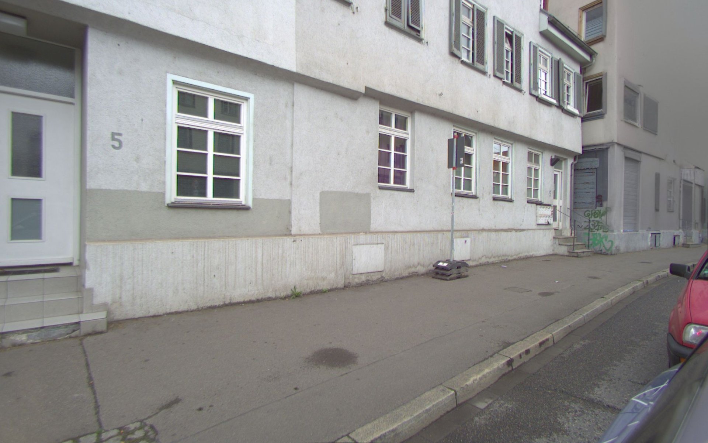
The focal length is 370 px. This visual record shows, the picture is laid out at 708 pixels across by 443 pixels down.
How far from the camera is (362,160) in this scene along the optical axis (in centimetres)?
704

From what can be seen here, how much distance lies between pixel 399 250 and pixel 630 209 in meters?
11.7

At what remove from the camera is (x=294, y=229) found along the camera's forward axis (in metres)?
6.08

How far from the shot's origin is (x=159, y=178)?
4.82 metres

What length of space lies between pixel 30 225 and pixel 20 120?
6.70 feet

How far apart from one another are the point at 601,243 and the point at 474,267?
7.70 metres

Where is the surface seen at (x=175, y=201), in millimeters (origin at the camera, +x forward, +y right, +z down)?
(4965, -2360, -205)

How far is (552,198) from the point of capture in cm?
1253

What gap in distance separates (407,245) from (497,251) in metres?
3.82

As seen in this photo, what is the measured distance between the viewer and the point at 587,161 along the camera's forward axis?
14032mm

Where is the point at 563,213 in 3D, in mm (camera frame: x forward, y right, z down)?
(13578, 7946, -130)

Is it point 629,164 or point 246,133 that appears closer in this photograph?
point 246,133

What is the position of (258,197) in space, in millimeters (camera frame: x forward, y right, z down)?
(5648, -1398, -294)

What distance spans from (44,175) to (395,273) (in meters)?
5.81

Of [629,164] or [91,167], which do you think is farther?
[629,164]

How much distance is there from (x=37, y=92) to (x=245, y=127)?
2574 mm

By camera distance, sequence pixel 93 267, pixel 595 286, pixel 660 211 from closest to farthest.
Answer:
1. pixel 93 267
2. pixel 595 286
3. pixel 660 211

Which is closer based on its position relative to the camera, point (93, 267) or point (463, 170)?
point (93, 267)

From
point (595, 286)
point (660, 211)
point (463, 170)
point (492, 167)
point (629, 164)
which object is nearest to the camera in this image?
point (595, 286)

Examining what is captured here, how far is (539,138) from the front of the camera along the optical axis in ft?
37.8

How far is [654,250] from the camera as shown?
45.8ft

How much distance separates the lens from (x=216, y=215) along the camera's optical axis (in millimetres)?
5274

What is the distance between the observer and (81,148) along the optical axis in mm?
4606
